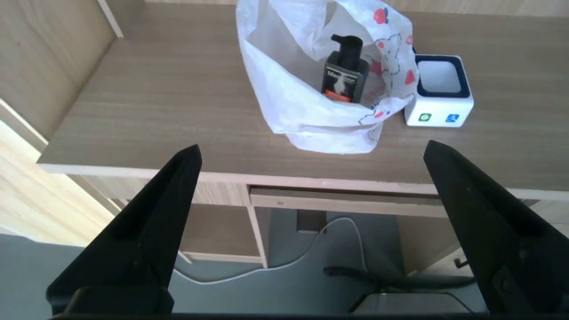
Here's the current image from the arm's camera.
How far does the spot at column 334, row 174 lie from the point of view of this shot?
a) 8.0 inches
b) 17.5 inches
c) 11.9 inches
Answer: b
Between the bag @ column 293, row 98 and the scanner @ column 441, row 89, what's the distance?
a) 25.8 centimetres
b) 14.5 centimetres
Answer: a
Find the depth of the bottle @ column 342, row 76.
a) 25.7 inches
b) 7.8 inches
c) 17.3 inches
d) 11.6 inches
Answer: c
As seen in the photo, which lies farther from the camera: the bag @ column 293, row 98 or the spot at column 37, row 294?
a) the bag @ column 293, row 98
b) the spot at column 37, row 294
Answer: b
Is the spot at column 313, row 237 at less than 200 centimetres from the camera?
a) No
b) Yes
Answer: b
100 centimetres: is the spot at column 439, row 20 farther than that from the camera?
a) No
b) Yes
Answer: a
